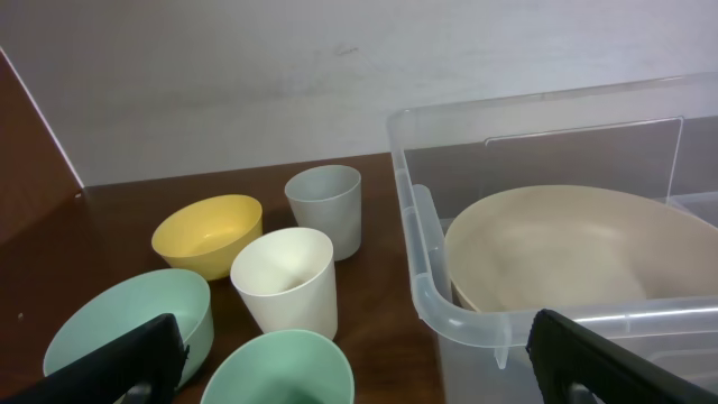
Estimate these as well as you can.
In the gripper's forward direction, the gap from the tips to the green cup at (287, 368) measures 3 in.
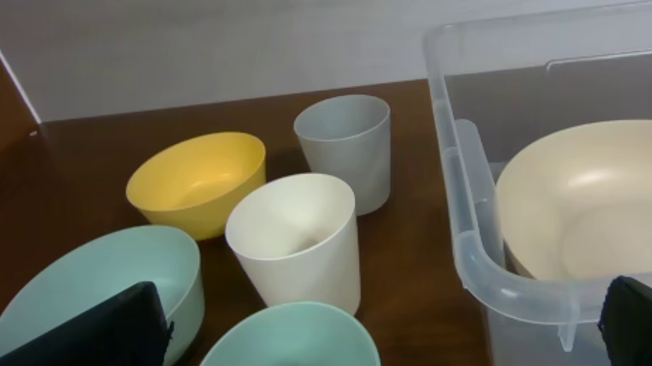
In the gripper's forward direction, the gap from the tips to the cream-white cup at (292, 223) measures 7 in.
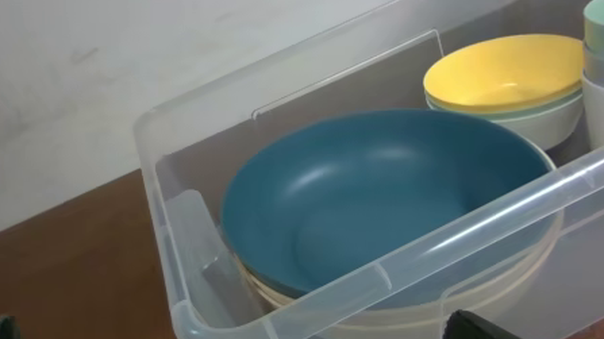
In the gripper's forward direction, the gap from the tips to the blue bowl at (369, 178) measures 10 in.
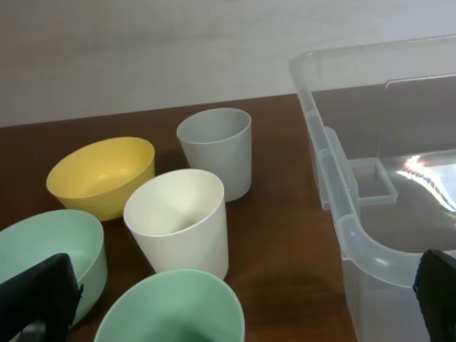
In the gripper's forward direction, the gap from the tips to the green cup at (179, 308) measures 3 in.
